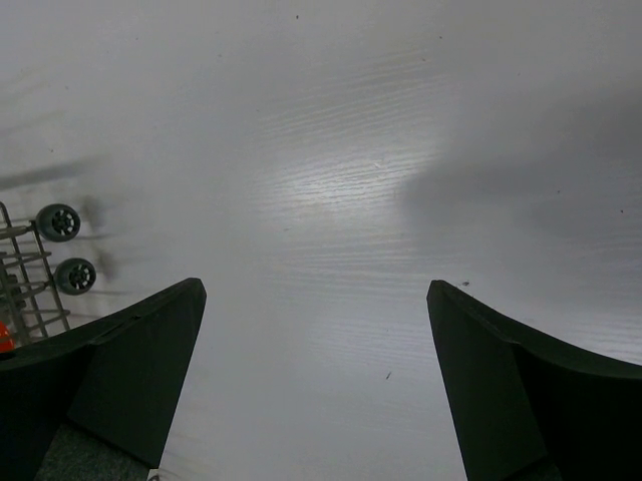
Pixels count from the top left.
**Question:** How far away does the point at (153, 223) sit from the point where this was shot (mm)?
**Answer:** 341 mm

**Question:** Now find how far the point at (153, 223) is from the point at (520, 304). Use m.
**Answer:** 0.291 m

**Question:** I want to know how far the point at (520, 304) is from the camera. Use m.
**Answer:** 0.222 m

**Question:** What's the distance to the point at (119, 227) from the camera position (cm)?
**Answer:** 36.3 cm

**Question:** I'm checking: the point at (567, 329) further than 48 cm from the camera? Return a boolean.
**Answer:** false

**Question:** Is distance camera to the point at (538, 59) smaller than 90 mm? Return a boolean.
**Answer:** false

